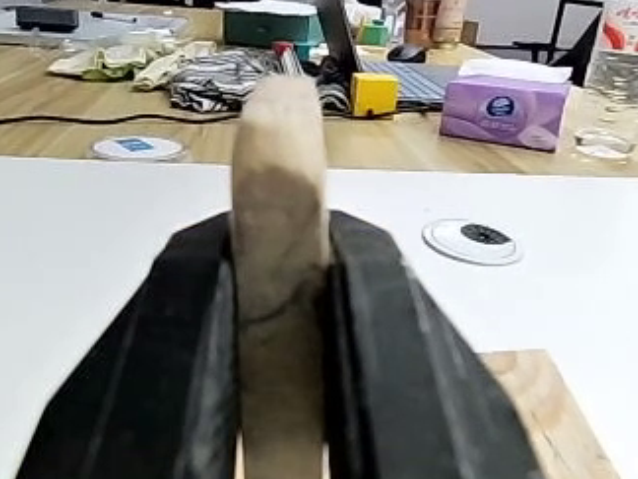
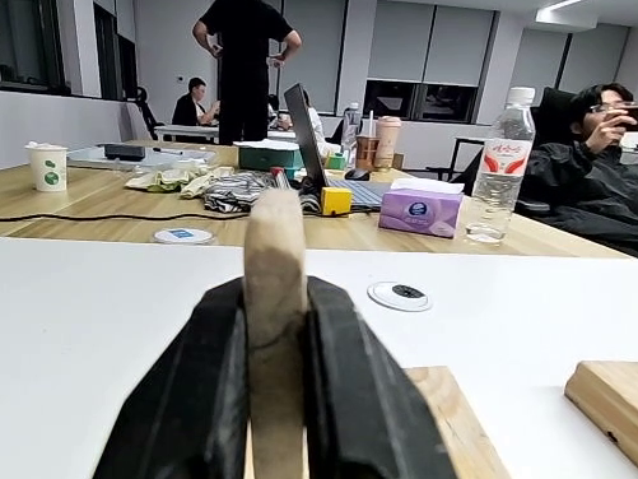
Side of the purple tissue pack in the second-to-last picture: right.
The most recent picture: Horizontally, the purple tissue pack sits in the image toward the right.
